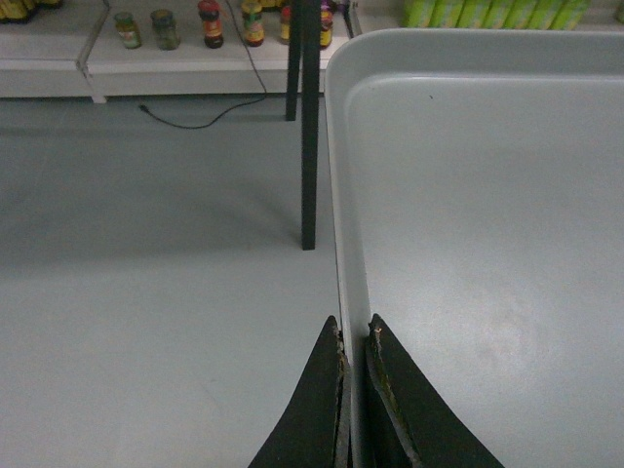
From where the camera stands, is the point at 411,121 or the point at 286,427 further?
the point at 411,121

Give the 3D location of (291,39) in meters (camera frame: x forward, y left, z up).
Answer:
(1.072, 0.078, 0.554)

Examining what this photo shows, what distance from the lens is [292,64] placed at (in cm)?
116.4

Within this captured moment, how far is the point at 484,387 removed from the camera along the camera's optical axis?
0.10 m

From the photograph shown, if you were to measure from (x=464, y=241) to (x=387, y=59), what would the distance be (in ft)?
0.27

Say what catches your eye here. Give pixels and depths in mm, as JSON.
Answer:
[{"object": "tray", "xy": [487, 215], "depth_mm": 127}]

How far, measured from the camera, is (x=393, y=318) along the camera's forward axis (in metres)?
0.11

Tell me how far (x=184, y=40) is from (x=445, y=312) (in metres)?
1.56

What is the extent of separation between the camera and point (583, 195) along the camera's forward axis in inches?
5.31

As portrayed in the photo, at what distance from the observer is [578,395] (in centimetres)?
9.9

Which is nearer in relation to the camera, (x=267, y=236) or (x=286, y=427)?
(x=286, y=427)

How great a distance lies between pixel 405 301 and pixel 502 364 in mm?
29

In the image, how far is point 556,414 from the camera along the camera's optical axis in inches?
3.78

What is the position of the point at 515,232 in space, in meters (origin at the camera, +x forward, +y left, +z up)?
(0.124, -0.062, 0.003)

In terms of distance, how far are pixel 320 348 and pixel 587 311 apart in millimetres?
83

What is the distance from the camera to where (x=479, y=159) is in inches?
5.53

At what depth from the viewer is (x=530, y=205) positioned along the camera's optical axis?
5.14 inches

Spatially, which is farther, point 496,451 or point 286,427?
point 496,451
